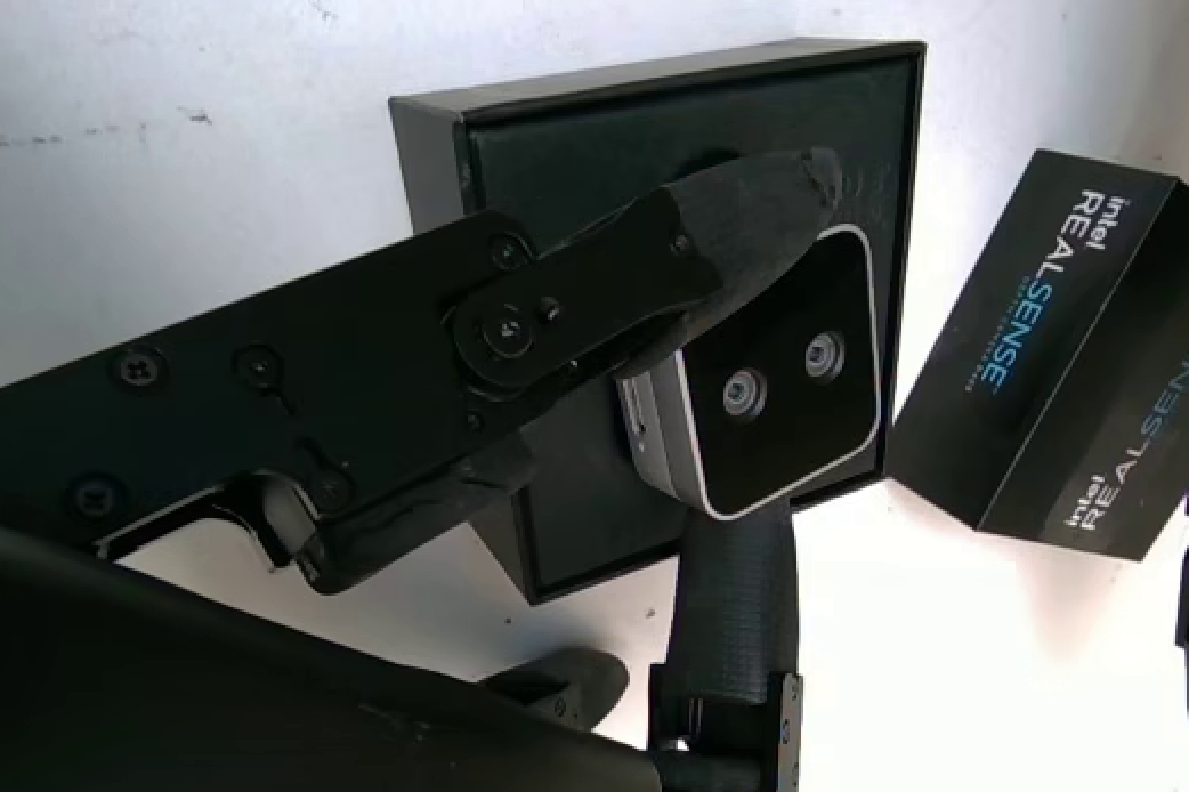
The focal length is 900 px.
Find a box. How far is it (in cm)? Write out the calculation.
Location: (1057, 416)
Edges: (1003, 532), (1180, 184)
Size in pixels = √((1180 - 1003)² + (532 - 184)²) = 390 px
Physical size ≈ 9.1 cm
Depth = focal length · physical size / size in pixels = 900 · 9.1 / 390 = 21.0 cm
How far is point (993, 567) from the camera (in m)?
0.312
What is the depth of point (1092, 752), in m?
0.432
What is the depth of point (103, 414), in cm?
6.9
